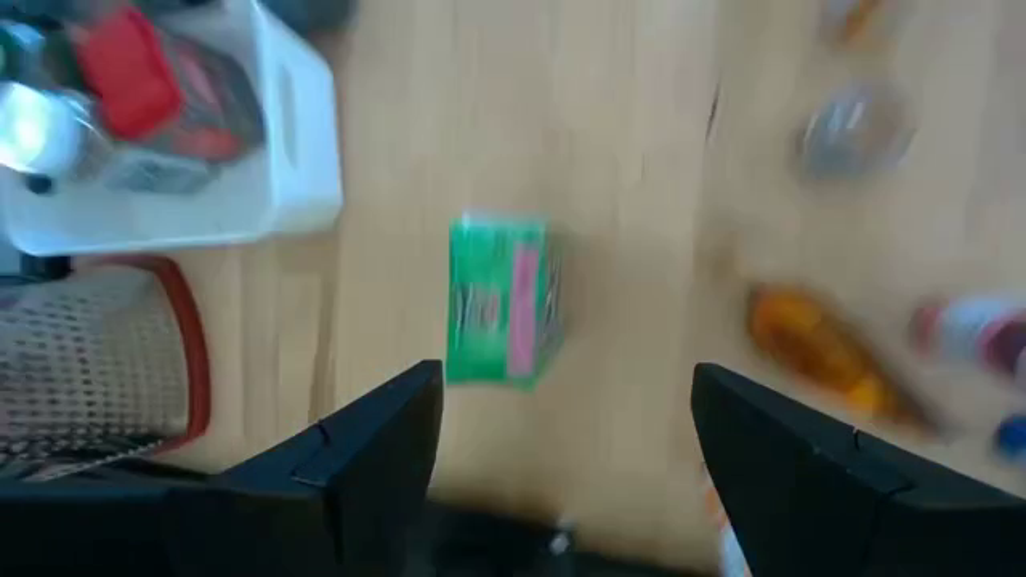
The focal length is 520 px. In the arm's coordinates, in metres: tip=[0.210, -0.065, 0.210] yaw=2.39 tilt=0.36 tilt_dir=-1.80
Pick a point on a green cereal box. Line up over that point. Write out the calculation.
Green cereal box: at (504, 257)
Going straight down, the gripper lands at: (602, 310)
Error right in the picture ≈ -0.035 m
Error up in the picture ≈ 0.030 m
Picture right, in the arm's axes = (cos(yaw), sin(yaw)) = (cos(2.39), sin(2.39)) = (-0.731, 0.683)
Picture up, in the arm's axes = (-sin(yaw), cos(yaw)) = (-0.683, -0.731)
Move = error right × picture right + error up × picture up = -0.035 × (-0.731, 0.683) + 0.030 × (-0.683, -0.731) = (0.005, -0.046) m
New position = tip + move = (0.210, -0.065) + (0.005, -0.046) = (0.215, -0.111) m
Length of the move = √(0.005² + (-0.046)²) = 0.046 m
Lined up already (within 0.02 m)? 0.046 ≥ 0.02, so no
